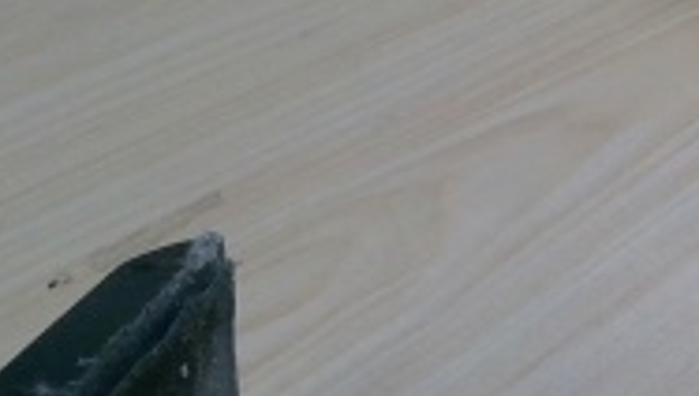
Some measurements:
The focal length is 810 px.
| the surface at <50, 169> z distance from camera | 0.272 m |
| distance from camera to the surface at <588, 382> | 0.181 m |
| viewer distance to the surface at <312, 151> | 0.254 m |
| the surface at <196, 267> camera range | 0.088 m |
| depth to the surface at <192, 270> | 0.088 m |
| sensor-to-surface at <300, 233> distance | 0.232 m |
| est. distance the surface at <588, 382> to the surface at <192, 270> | 0.123 m |
